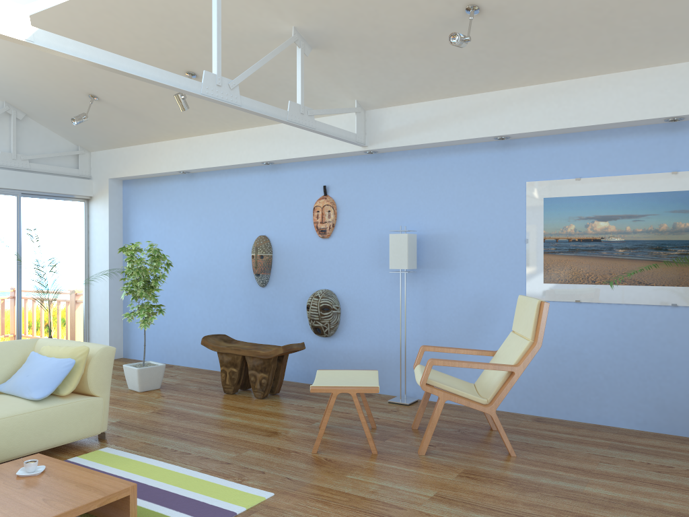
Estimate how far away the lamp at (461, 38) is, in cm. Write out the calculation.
Edge pixels: (478, 6), (454, 46)
Actual size ≈ 29.8 cm
Size in the image = √((478 - 454)² + (46 - 6)²) = 47 px
Focal length ≈ 600 px
Depth = focal length × actual size / size in the image = 600 × 29.8 / 47 = 380.4 cm
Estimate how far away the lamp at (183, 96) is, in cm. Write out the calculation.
Edge pixels: (189, 71), (181, 111)
Actual size ≈ 36.4 cm
Size in the image = √((189 - 181)² + (111 - 71)²) = 41 px
Depth = focal length × actual size / size in the image = 600 × 36.4 / 41 = 532.7 cm
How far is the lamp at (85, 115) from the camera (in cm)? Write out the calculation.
Edge pixels: (96, 95), (74, 125)
Actual size ≈ 37.1 cm
Size in the image = √((96 - 74)² + (125 - 95)²) = 37 px
Depth = focal length × actual size / size in the image = 600 × 37.1 / 37 = 601.6 cm
